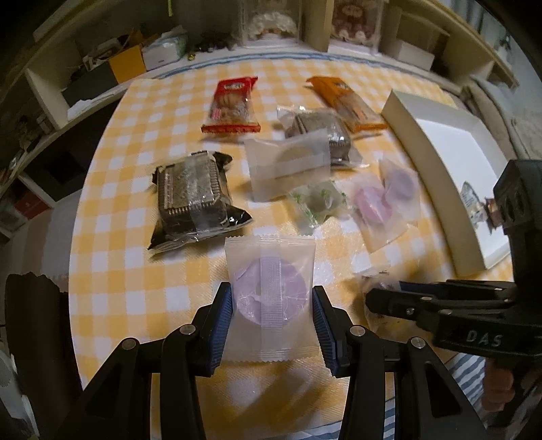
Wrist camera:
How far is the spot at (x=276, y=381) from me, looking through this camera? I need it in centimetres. 13.9 centimetres
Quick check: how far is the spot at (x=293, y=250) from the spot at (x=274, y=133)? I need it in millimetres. 161 millimetres
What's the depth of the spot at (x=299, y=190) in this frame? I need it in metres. 0.188 metres
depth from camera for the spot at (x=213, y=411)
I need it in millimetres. 125 millimetres
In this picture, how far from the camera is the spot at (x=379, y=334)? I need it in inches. 6.2 inches
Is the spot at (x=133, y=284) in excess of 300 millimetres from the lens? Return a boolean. false
